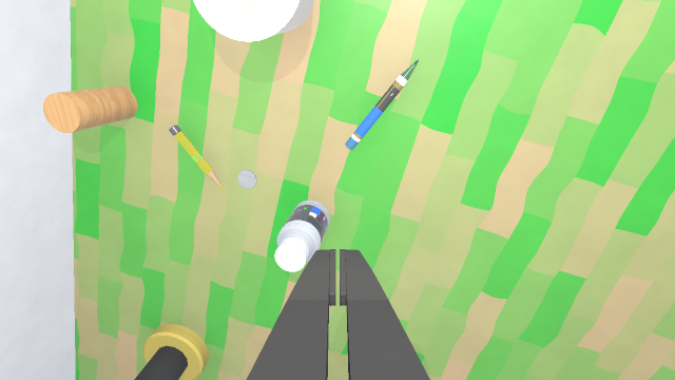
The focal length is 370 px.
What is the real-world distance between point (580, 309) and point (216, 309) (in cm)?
45.1

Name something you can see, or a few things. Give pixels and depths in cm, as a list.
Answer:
- pen (380, 107): 37.0 cm
- cylinder (89, 108): 35.3 cm
- bottle (302, 235): 35.8 cm
- coin (247, 178): 42.8 cm
- pencil (194, 153): 41.8 cm

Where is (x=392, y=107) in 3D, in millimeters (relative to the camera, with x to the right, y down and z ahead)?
(57, -85, 379)

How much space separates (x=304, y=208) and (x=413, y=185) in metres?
0.122

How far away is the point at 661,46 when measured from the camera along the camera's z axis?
32.7 cm

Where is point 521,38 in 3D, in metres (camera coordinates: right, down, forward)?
(0.170, -0.139, 0.341)

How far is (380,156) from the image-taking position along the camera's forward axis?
0.398 m

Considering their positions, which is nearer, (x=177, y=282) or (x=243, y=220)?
(x=243, y=220)

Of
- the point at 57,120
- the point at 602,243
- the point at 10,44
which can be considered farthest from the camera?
the point at 10,44

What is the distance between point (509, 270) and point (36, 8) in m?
0.871

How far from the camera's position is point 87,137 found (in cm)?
44.3

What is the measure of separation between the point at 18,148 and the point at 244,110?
1.914 ft

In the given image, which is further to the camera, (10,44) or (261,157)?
(10,44)

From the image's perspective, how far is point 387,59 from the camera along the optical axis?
364mm

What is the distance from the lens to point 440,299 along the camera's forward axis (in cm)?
44.6

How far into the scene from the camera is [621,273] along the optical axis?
15.84 inches

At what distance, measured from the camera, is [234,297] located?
1.612ft

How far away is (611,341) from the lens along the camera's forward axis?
1.416 feet
